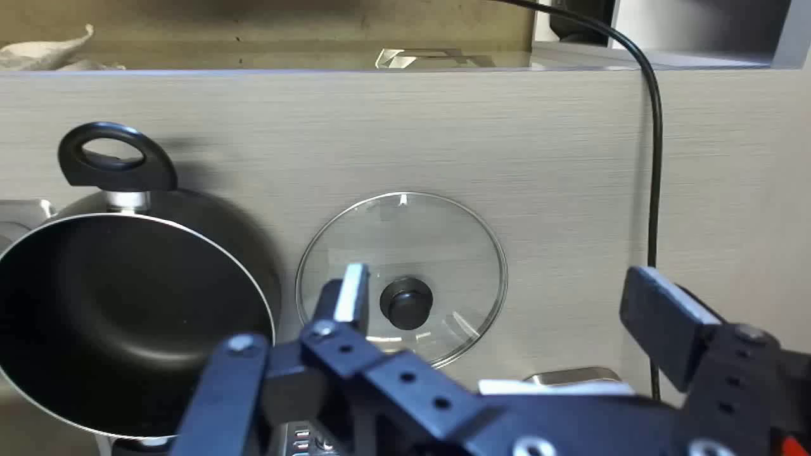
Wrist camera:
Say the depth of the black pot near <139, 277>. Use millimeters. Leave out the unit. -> 506
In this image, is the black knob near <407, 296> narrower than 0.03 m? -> No
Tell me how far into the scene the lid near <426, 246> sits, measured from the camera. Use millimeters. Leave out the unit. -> 531
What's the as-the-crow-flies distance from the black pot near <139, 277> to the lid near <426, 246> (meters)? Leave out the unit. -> 0.32
